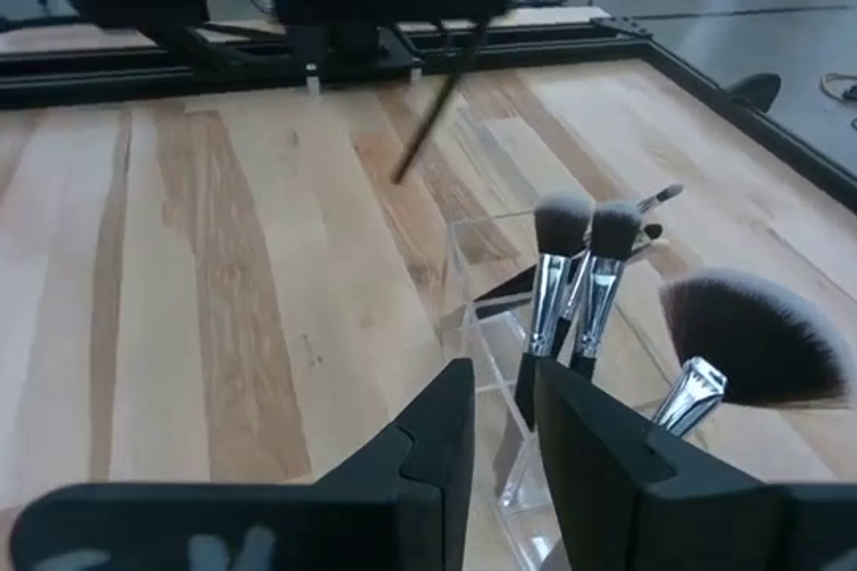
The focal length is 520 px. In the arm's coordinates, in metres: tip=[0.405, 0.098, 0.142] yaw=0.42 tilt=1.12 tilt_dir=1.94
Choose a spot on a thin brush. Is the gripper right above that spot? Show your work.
Thin brush: at (748, 327)
Spot straight below the gripper: below the image
Error right in the image ≈ 0.091 m
Error up in the image ≈ 0.046 m
Image right, in the arm's axes = (cos(yaw), sin(yaw)) = (cos(0.42), sin(0.42)) = (0.913, 0.408)
Image up, in the arm's axes = (-sin(yaw), cos(yaw)) = (-0.408, 0.913)
Move = error right × image right + error up × image up = 0.091 × (0.913, 0.408) + 0.046 × (-0.408, 0.913) = (0.064, 0.079) m
Target = tip + move = (0.405, 0.098) + (0.064, 0.079) = (0.469, 0.177) m
Distance to move = √(0.064² + 0.079²) = 0.102 m
Lined up (within 0.02 m)? 0.102 ≥ 0.02, so no
